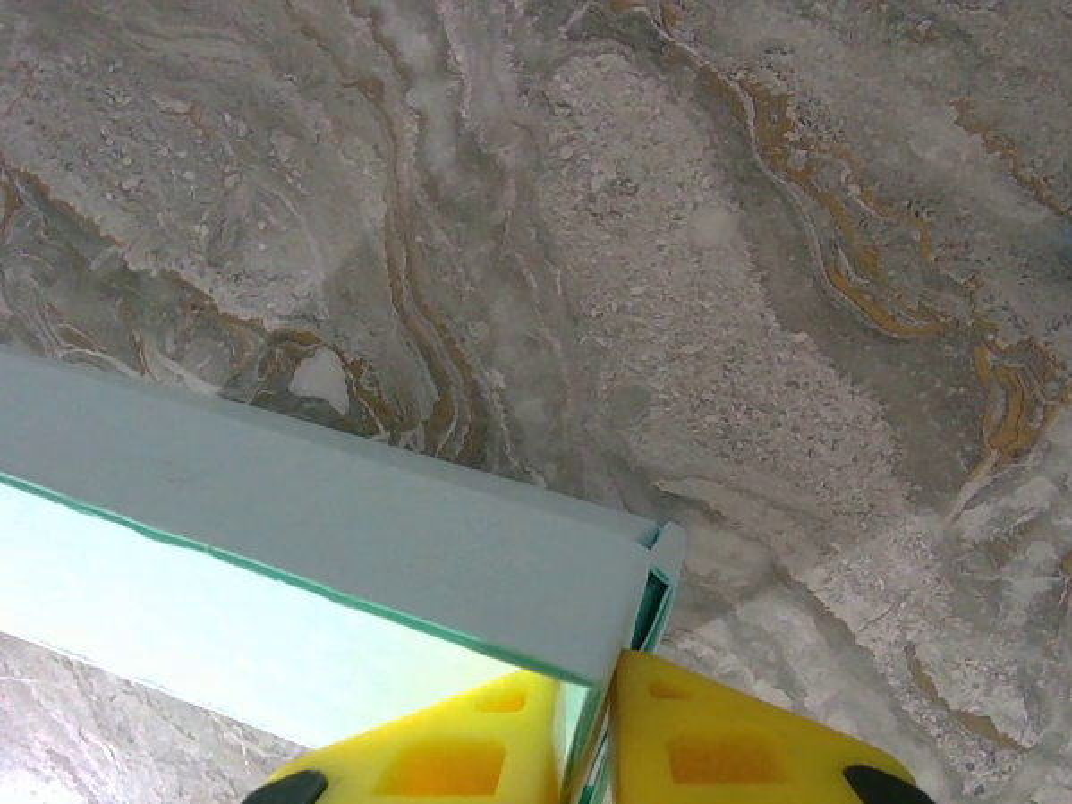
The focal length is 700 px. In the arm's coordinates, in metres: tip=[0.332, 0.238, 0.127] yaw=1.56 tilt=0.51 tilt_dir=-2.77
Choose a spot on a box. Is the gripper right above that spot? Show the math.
Box: at (323, 520)
Going straight down, the gripper lands at: (659, 562)
Error right in the image ≈ -0.033 m
Error up in the image ≈ 0.025 m
Image right, in the arm's axes = (cos(yaw), sin(yaw)) = (cos(1.56), sin(1.56)) = (0.011, 1.000)
Image up, in the arm's axes = (-sin(yaw), cos(yaw)) = (-1.000, 0.011)
Move = error right × image right + error up × image up = -0.033 × (0.011, 1.000) + 0.025 × (-1.000, 0.011) = (-0.025, -0.033) m
Goal = tip + move = (0.332, 0.238) + (-0.025, -0.033) = (0.307, 0.205) m
Distance to move = √((-0.025)² + (-0.033)²) = 0.041 m
Lined up (within 0.02 m)? 0.041 ≥ 0.02, so no
